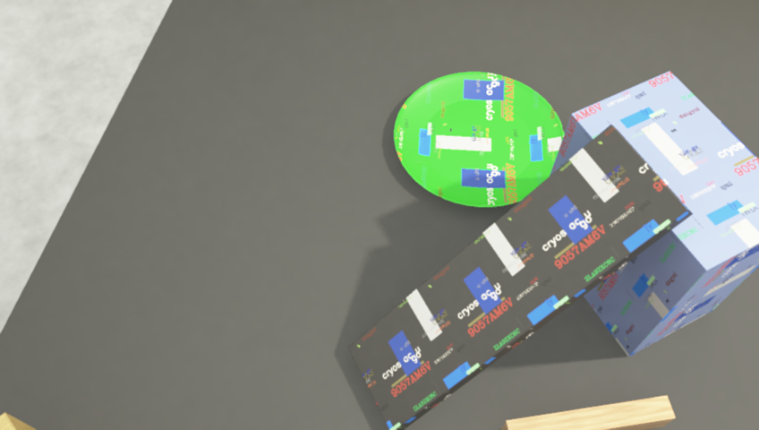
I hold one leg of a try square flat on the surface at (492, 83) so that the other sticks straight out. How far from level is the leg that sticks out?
Around 68 degrees.
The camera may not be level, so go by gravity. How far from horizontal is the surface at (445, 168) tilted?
Around 0 degrees.
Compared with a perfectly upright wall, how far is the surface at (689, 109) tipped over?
Around 90 degrees.
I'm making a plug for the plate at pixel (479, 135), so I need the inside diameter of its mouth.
Around 14 centimeters.
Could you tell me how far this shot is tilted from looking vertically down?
Around 32 degrees.
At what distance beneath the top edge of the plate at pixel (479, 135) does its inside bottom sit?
Around 1 centimeter.
